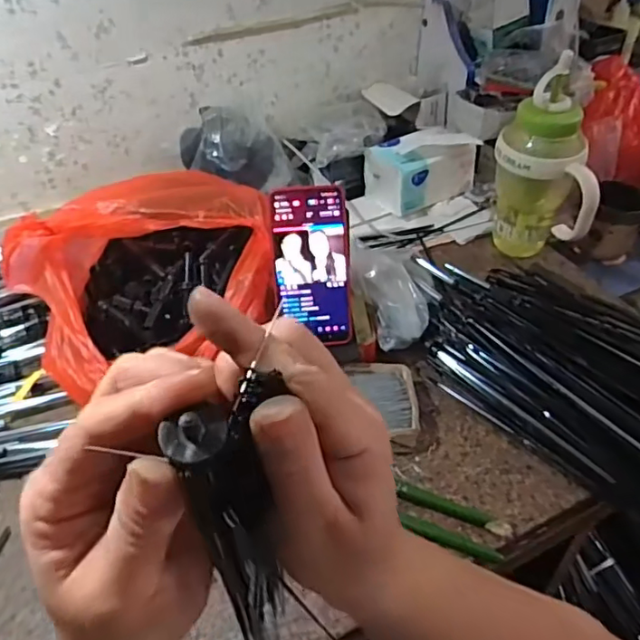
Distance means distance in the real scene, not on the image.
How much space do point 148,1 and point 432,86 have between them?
475 mm

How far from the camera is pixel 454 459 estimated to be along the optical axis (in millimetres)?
579

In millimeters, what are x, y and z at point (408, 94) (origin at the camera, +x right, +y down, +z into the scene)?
(150, -380, 920)

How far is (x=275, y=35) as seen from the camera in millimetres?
810

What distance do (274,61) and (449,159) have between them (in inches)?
12.10

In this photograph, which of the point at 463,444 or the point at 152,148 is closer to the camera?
the point at 463,444

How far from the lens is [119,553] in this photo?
181 mm

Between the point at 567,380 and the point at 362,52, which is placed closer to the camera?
the point at 567,380

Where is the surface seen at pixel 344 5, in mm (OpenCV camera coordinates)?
(38, -482, 825)

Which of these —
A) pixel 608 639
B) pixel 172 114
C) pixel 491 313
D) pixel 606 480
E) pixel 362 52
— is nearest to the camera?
pixel 608 639

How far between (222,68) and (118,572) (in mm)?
771

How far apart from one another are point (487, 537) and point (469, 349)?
19.4cm

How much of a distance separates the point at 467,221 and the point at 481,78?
228 millimetres

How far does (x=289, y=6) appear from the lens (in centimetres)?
78.9

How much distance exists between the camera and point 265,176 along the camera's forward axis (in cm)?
78.4

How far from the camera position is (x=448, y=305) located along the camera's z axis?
2.175 ft

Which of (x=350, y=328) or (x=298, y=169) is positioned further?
(x=298, y=169)

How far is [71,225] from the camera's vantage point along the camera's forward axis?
1.835 ft

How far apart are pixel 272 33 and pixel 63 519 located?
790 millimetres

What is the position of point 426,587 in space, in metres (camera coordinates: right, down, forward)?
(0.044, 0.110, 0.248)

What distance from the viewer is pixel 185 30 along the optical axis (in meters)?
0.743

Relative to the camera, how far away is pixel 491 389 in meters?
0.614

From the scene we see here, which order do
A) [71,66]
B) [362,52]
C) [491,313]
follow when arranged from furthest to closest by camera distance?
[362,52] > [71,66] > [491,313]
